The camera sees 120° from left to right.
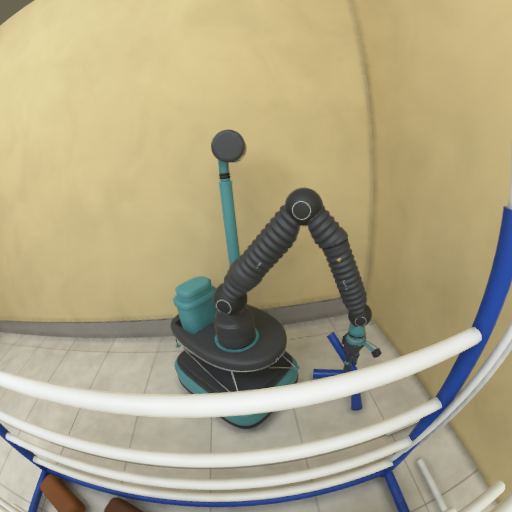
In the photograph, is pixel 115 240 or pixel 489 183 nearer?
pixel 489 183

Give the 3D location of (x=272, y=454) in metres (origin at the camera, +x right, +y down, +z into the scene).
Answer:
(0.029, 0.352, 0.334)

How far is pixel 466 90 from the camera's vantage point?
450 millimetres

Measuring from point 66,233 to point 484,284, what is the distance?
1993 mm

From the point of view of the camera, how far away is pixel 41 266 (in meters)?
1.205

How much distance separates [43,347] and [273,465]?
69.65 inches

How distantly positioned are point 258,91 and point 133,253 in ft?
3.530

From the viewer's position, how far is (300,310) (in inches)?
57.30

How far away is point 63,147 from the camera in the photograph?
97.4cm

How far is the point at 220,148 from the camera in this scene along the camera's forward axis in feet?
2.491

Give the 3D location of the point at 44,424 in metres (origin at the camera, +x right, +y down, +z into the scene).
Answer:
(-1.088, 0.867, 0.700)

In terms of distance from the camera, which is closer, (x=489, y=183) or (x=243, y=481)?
(x=243, y=481)

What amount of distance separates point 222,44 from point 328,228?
3.531 ft

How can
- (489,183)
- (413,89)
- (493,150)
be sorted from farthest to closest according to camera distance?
(413,89)
(489,183)
(493,150)

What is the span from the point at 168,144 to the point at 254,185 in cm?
48.0

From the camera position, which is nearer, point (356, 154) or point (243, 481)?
point (243, 481)

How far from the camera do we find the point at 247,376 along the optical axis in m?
0.910

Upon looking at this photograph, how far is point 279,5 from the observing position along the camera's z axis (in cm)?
80.7

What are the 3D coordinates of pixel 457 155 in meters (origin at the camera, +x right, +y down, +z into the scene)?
(0.699, -0.349, 0.595)

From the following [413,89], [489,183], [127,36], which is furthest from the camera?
[127,36]

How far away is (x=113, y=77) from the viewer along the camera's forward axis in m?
0.880

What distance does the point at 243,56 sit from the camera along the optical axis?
0.925m

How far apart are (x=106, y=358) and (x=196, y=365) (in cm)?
73.0
